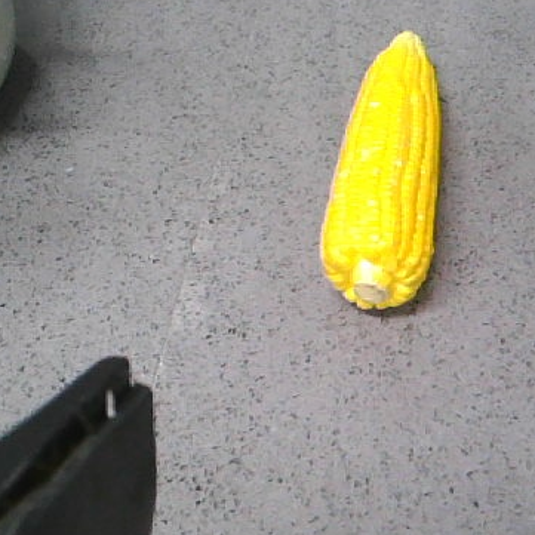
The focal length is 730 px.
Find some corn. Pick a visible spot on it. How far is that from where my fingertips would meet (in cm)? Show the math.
Where the fingertips would meet: pixel (363, 403), depth ≈ 11.7 cm
Corn: pixel (381, 209), depth ≈ 31.4 cm
Forward = object depth - fingertip depth = 31.4 - 11.7 = 19.7 cm
Right of the fingertips ≈ 1.3 cm
Down from the fingertips ≈ -2.9 cm
Total distance = sqrt(forward^2 + right^2 + down^2) = sqrt(19.7^2 + 1.3^2 + (-2.9)^2) = 20.0 cm
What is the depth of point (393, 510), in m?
0.279
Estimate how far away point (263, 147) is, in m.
0.407
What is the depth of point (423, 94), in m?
0.374
